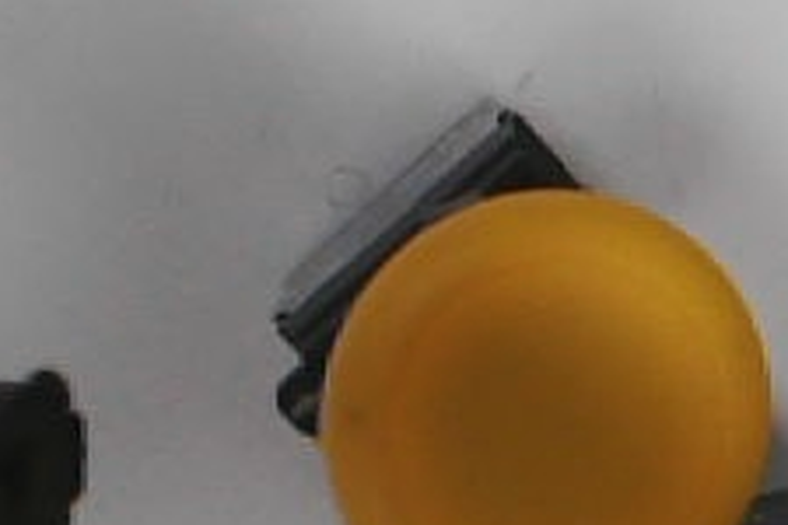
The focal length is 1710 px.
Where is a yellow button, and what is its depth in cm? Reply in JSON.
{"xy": [548, 379], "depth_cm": 14.6}
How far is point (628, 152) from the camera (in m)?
0.223
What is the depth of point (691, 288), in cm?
14.9
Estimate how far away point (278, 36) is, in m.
0.213
